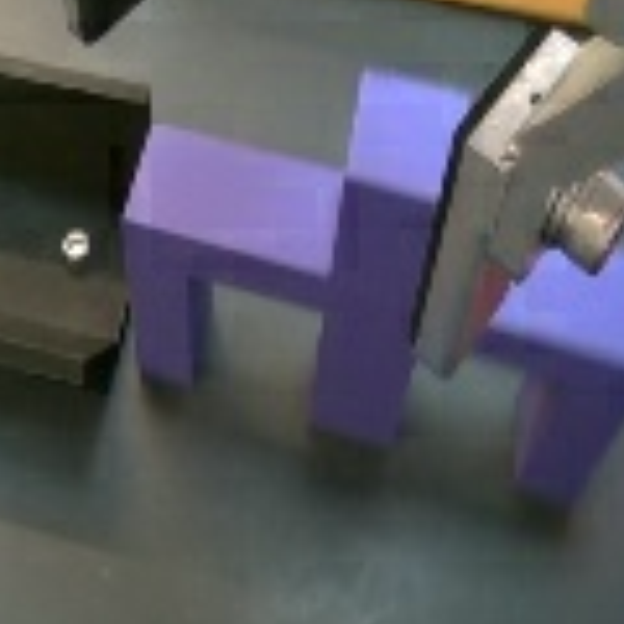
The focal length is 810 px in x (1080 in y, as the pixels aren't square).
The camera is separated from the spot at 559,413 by 25.9 centimeters.
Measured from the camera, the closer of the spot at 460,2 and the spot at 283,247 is the spot at 283,247.
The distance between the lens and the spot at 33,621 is 25.1 centimeters.
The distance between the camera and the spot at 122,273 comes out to 30.5 centimeters.
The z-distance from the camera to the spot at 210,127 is 35.0 centimeters.
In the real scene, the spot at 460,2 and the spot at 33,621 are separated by 28.5 centimeters, point to point.
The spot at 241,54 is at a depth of 37.1 centimeters.
